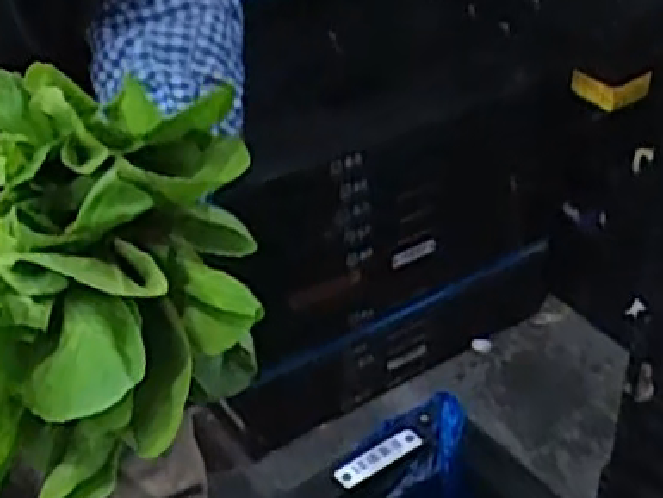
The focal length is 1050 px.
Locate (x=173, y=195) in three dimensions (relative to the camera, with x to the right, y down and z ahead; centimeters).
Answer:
(-6.6, -2.2, 43.7)

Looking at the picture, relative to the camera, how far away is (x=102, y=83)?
687 mm

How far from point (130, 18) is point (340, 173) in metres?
0.639

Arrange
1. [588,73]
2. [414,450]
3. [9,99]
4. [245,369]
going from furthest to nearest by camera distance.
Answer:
[588,73] → [414,450] → [245,369] → [9,99]

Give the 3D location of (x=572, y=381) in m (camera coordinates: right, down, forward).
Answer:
(0.382, 0.210, 1.669)

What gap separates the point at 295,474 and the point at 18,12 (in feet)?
3.402

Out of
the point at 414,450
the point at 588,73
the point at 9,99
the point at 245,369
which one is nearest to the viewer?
the point at 9,99

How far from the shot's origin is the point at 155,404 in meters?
0.459

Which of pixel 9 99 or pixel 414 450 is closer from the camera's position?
pixel 9 99

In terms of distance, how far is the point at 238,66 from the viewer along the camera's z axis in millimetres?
701

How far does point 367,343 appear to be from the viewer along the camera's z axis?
156.7 cm

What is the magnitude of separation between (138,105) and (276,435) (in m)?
1.176

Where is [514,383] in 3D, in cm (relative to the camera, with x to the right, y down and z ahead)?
(29.0, 21.4, 167.1)

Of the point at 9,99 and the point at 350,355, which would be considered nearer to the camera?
the point at 9,99

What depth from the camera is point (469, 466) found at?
0.877m

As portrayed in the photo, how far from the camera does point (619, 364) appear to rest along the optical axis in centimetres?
168.2

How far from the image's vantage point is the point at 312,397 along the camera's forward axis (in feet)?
5.152

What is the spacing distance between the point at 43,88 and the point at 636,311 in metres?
0.726

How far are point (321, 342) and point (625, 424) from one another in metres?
0.520

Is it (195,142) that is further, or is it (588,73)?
(588,73)

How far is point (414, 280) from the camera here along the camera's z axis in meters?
1.557

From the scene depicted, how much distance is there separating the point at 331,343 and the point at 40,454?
3.511 feet

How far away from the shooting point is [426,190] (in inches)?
57.33
